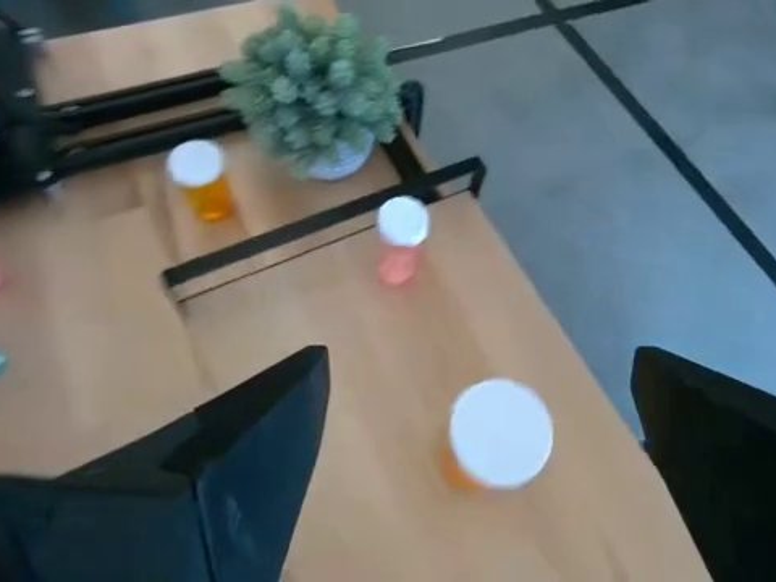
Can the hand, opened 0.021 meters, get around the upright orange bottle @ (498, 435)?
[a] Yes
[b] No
b

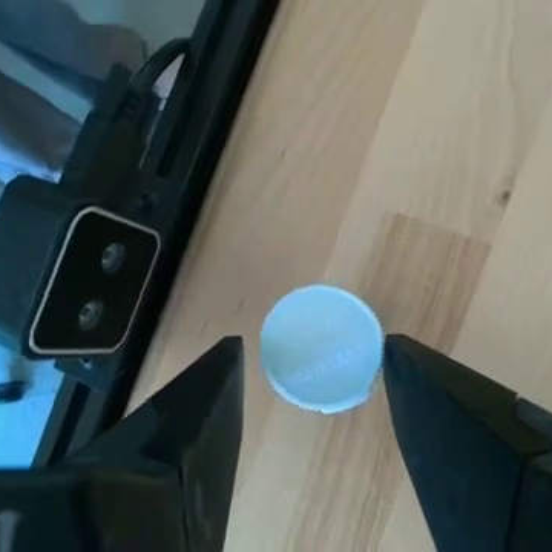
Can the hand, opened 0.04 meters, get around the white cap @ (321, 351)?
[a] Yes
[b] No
a

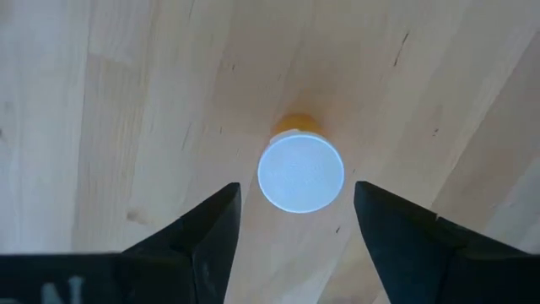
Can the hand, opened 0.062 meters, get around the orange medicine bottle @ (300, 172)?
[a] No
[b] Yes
b

